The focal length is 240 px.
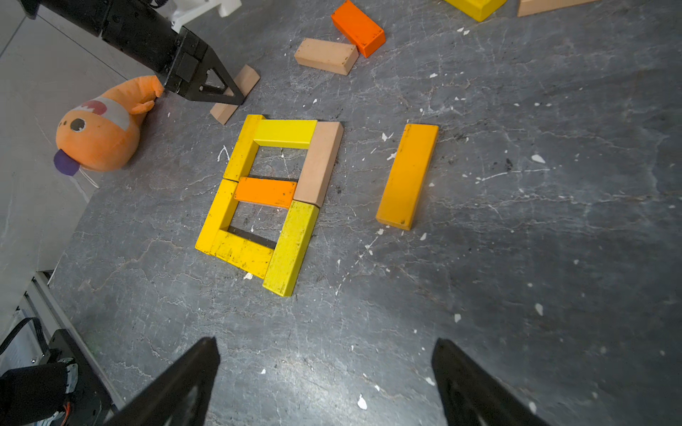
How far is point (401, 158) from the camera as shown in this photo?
0.720 ft

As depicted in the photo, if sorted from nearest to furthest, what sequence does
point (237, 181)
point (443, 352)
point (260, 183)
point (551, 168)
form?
point (443, 352) < point (551, 168) < point (260, 183) < point (237, 181)

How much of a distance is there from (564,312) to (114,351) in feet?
1.642

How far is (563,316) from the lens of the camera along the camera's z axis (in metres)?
0.157

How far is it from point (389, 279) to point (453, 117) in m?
0.155

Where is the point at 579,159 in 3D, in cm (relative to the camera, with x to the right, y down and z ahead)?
(18.7, -3.7, 17.7)

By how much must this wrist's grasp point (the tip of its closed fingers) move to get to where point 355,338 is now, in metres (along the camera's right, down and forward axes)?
(0.022, 0.050, 0.111)

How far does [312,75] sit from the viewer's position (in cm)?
32.5

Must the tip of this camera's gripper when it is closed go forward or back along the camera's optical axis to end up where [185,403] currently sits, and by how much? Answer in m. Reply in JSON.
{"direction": "back", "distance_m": 0.020}

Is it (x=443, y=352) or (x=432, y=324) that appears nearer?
(x=443, y=352)

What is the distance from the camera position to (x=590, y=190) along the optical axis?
0.169m

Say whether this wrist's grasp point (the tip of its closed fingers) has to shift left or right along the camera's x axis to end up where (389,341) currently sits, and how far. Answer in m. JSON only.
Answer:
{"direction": "right", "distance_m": 0.049}

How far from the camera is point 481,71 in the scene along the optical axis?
0.749 ft

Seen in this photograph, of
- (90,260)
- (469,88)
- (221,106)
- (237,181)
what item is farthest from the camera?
(90,260)

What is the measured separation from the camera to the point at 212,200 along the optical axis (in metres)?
0.335

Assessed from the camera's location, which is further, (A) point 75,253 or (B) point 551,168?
(A) point 75,253

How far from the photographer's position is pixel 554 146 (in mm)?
186

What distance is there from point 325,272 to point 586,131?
23.4 centimetres

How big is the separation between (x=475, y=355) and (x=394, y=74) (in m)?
0.262

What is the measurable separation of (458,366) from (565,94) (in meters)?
0.233

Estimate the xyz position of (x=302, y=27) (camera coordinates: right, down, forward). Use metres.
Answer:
(-0.040, -0.266, 0.366)

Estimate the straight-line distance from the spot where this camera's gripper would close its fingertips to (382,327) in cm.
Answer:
12.0

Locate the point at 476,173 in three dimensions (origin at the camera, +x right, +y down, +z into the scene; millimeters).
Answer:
(126, -32, 204)

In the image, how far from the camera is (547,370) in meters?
0.153

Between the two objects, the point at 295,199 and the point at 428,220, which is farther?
the point at 295,199

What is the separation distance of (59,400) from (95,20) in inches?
16.99

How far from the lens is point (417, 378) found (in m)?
0.180
